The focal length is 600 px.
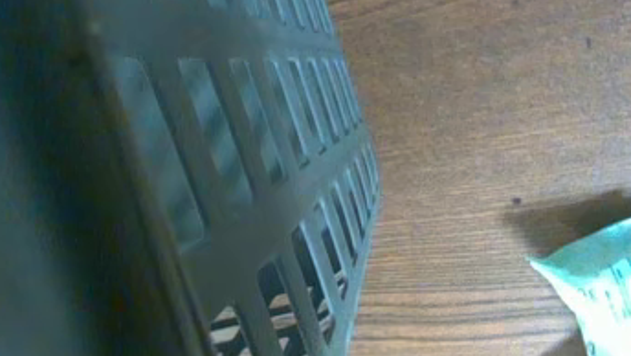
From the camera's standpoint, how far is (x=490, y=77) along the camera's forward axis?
0.285 m

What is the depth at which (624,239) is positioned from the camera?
0.265m

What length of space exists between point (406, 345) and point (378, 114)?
12.7 centimetres

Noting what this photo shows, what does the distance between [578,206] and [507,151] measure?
42 mm

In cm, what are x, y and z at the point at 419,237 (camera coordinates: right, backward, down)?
(5.4, -31.0, 3.1)

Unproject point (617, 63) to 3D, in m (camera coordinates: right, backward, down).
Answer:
(0.132, -0.270, -0.050)

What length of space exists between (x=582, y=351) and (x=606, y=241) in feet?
0.218

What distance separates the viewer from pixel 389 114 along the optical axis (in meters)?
0.301

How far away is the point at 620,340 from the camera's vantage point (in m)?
0.252

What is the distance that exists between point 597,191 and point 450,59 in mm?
92

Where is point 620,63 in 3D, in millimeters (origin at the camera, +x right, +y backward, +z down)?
(134, -269, -50)

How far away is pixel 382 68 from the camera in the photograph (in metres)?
0.297

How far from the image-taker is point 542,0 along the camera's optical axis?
0.273 m

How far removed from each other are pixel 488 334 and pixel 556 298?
0.039 metres

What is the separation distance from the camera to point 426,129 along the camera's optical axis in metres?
0.298

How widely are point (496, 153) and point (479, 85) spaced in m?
0.033

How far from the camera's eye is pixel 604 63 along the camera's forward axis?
271 mm

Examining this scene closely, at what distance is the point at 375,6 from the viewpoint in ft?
0.959
